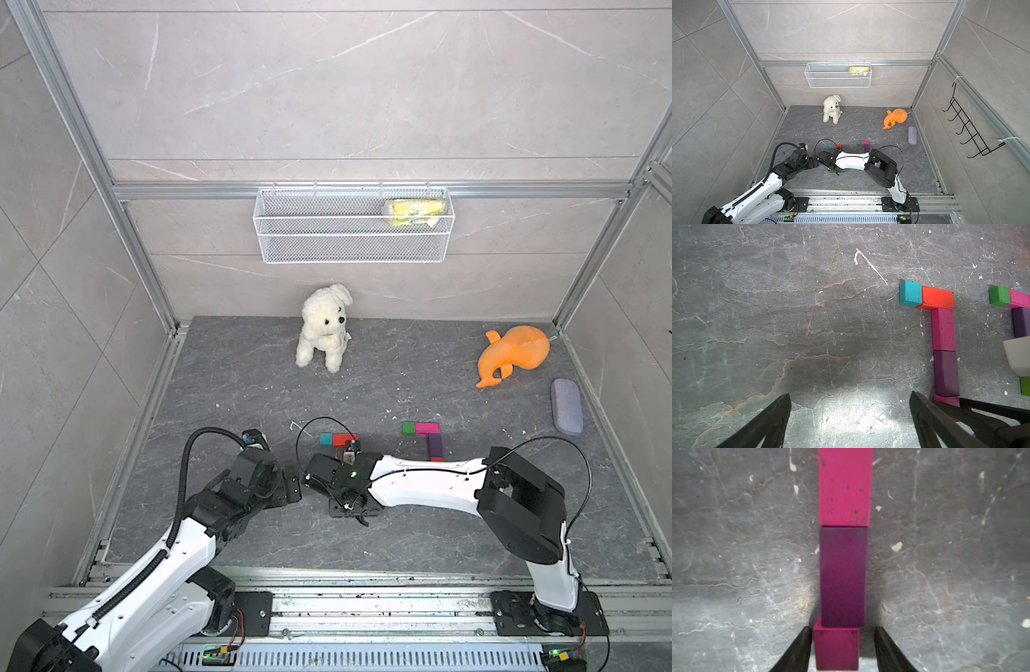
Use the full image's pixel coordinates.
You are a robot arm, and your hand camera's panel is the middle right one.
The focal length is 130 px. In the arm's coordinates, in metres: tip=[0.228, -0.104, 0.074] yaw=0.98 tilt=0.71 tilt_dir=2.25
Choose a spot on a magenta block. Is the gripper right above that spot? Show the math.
Magenta block: pixel (943, 329)
Spot straight below the gripper: (837, 385)
Error right in the image ≈ 0.157 m
Error up in the image ≈ 0.070 m
Image right, in the arm's axes = (cos(yaw), sin(yaw)) = (cos(0.98), sin(0.98)) = (0.557, 0.830)
Image up, in the arm's axes = (-sin(yaw), cos(yaw)) = (-0.830, 0.557)
Move = error right * image right + error up * image up = 0.157 * (0.557, 0.830) + 0.070 * (-0.830, 0.557) = (0.029, 0.169) m
Goal = tip + move = (0.228, -0.104) + (0.029, 0.169) = (0.257, 0.065) m
Length of the move = sqrt(0.029^2 + 0.169^2) = 0.171 m
Lined up (within 0.02 m)? 0.171 >= 0.02, so no
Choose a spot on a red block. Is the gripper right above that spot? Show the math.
Red block: pixel (937, 300)
Spot straight below the gripper: (837, 385)
Error right in the image ≈ 0.148 m
Error up in the image ≈ 0.113 m
Image right, in the arm's axes = (cos(yaw), sin(yaw)) = (cos(0.98), sin(0.98)) = (0.557, 0.830)
Image up, in the arm's axes = (-sin(yaw), cos(yaw)) = (-0.830, 0.557)
Move = error right * image right + error up * image up = 0.148 * (0.557, 0.830) + 0.113 * (-0.830, 0.557) = (-0.011, 0.186) m
Goal = tip + move = (0.228, -0.104) + (-0.011, 0.186) = (0.217, 0.082) m
Length of the move = sqrt((-0.011)^2 + 0.186^2) = 0.186 m
Lined up (within 0.02 m)? 0.186 >= 0.02, so no
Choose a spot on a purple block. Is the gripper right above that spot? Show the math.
Purple block: pixel (946, 373)
Spot straight below the gripper: (837, 385)
Error right in the image ≈ 0.155 m
Error up in the image ≈ 0.010 m
Image right, in the arm's axes = (cos(yaw), sin(yaw)) = (cos(0.98), sin(0.98)) = (0.557, 0.830)
Image up, in the arm's axes = (-sin(yaw), cos(yaw)) = (-0.830, 0.557)
Move = error right * image right + error up * image up = 0.155 * (0.557, 0.830) + 0.010 * (-0.830, 0.557) = (0.078, 0.134) m
Goal = tip + move = (0.228, -0.104) + (0.078, 0.134) = (0.306, 0.030) m
Length of the move = sqrt(0.078^2 + 0.134^2) = 0.155 m
Lined up (within 0.02 m)? 0.155 >= 0.02, so no
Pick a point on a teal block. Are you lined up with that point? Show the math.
Teal block: pixel (911, 292)
Spot straight below the gripper: (837, 385)
Error right in the image ≈ 0.102 m
Error up in the image ≈ 0.119 m
Image right, in the arm's axes = (cos(yaw), sin(yaw)) = (cos(0.98), sin(0.98)) = (0.557, 0.830)
Image up, in the arm's axes = (-sin(yaw), cos(yaw)) = (-0.830, 0.557)
Move = error right * image right + error up * image up = 0.102 * (0.557, 0.830) + 0.119 * (-0.830, 0.557) = (-0.042, 0.151) m
Goal = tip + move = (0.228, -0.104) + (-0.042, 0.151) = (0.186, 0.047) m
Length of the move = sqrt((-0.042)^2 + 0.151^2) = 0.157 m
Lined up (within 0.02 m)? 0.157 >= 0.02, so no
